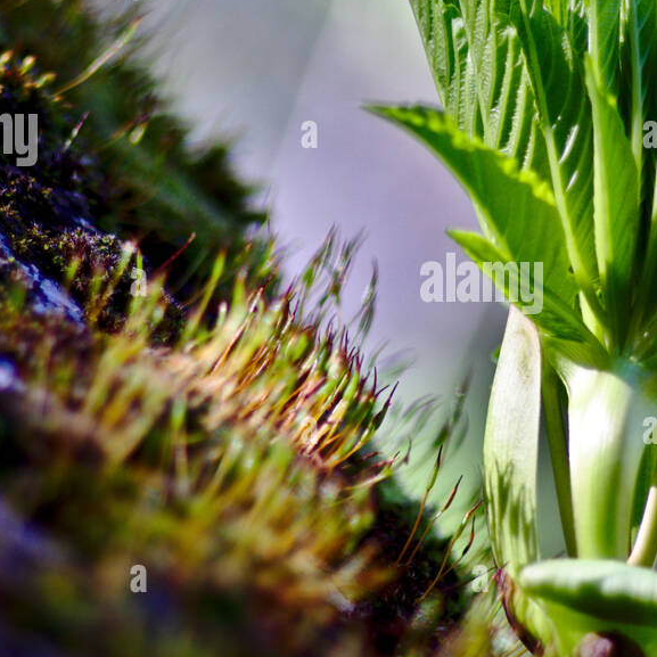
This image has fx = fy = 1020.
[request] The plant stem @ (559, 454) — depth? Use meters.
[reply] About 0.116 meters
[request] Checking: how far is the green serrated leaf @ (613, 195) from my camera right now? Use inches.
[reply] About 4.1 inches
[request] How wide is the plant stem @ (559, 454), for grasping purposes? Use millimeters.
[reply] About 2 millimeters
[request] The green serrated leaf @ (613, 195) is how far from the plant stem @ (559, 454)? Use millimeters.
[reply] About 30 millimeters
